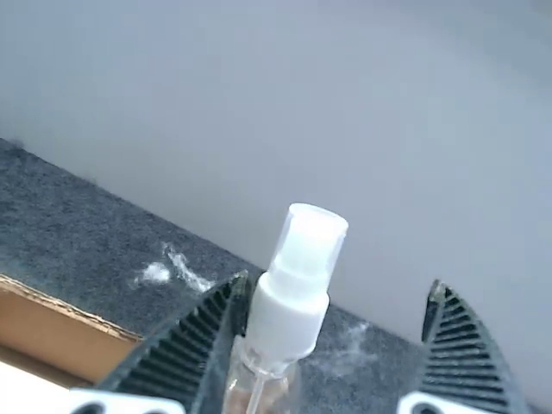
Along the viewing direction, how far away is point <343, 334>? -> Estimated at 288 millimetres.
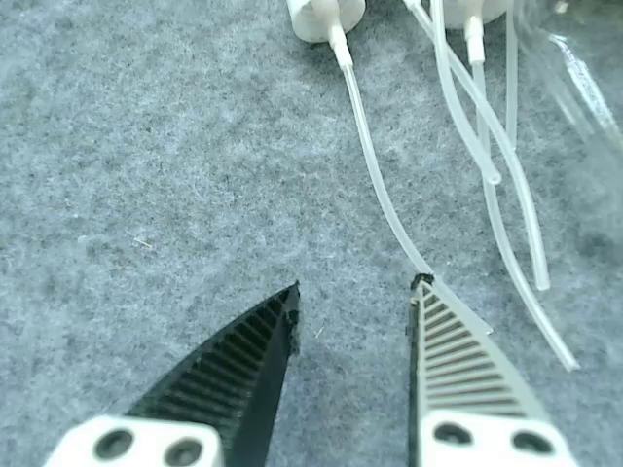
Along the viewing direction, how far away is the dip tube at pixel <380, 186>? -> Estimated at 138 millimetres.
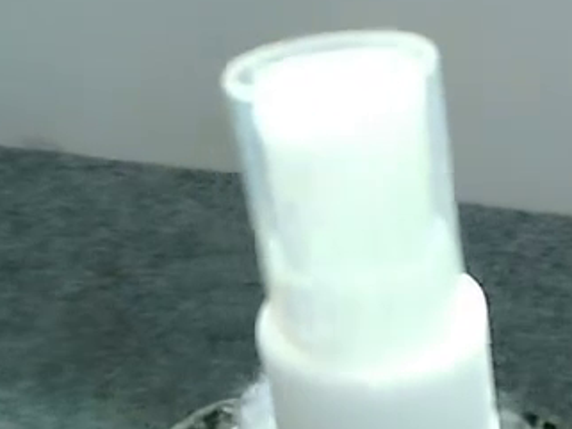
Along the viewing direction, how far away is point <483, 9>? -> Estimated at 221 millimetres.
